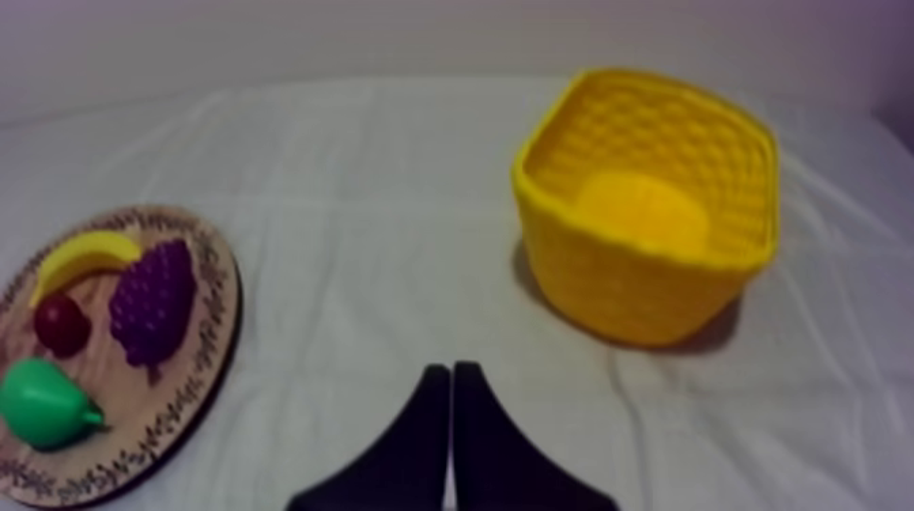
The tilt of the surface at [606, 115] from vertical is 11°.
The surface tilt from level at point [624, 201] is 3°.
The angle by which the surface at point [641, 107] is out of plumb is 8°.
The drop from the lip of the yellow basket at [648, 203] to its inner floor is 4.0 inches.
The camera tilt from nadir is 42°.
